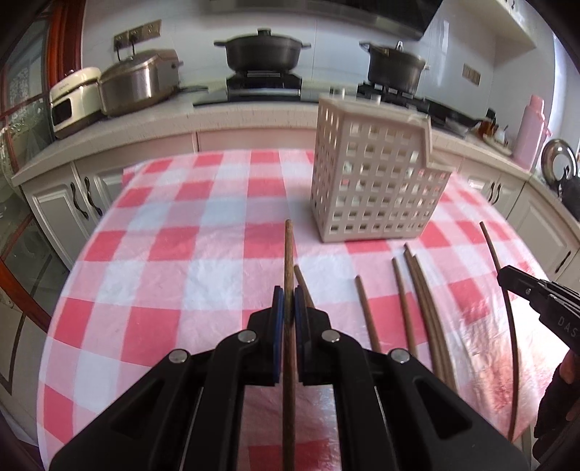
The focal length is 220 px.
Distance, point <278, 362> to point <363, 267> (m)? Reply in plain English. Roughly 0.174 metres in a straight line.
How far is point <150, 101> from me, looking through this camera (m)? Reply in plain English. Its depth is about 0.496 metres.
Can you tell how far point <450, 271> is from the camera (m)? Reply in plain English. Point <450, 271> sits about 0.223 metres away.
